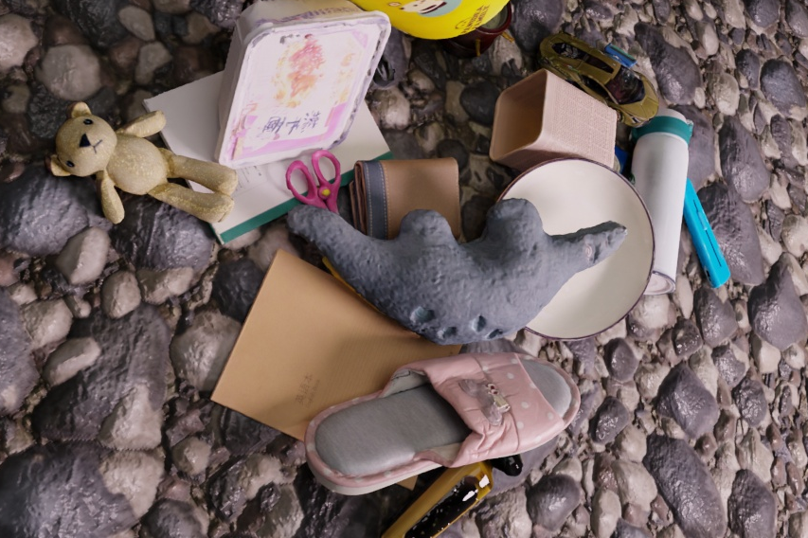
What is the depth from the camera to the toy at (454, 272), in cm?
82.9
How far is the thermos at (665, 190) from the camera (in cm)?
102.1
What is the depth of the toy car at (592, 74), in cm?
101.8
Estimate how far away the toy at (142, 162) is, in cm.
73.4
